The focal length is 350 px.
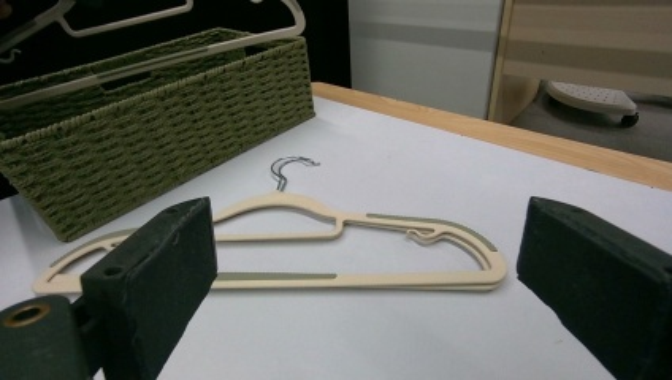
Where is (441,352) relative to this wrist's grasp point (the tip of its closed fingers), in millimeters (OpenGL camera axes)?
(63, -103, -119)

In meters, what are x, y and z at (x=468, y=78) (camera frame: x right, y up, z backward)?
(0.565, 0.473, -1.458)

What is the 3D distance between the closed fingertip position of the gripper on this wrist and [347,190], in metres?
0.279

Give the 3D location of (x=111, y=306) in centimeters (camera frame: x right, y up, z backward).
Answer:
(-3.9, -2.1, -6.0)

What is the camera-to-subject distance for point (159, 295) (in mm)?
70

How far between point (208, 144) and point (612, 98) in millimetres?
1818

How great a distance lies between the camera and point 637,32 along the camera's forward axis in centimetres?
106.0

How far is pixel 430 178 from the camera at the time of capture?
391 millimetres

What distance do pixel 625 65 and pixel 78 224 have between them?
59.21 inches

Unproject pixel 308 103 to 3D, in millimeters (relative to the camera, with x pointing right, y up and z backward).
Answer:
(-42, 135, -539)

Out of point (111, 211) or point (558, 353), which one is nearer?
point (558, 353)

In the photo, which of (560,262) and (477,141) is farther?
(477,141)

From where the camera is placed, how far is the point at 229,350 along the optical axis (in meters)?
0.250

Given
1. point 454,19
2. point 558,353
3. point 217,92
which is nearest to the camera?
point 558,353

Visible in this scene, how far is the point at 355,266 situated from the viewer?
0.984 ft

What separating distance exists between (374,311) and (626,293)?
212 mm

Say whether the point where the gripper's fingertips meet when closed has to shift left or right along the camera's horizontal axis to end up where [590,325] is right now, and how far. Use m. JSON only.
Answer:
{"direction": "right", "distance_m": 0.047}

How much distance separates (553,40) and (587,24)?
0.103m

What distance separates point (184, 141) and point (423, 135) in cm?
31.1

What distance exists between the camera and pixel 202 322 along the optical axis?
272mm

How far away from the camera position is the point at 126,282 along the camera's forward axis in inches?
2.38

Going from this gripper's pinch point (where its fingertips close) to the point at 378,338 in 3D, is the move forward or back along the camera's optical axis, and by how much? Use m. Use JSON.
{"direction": "forward", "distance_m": 0.133}

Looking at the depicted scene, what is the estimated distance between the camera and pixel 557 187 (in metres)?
0.352

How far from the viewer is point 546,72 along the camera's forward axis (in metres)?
1.287

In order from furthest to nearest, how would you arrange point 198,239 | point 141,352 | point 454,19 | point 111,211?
point 454,19 > point 111,211 > point 198,239 > point 141,352

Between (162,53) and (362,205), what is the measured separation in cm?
47.2
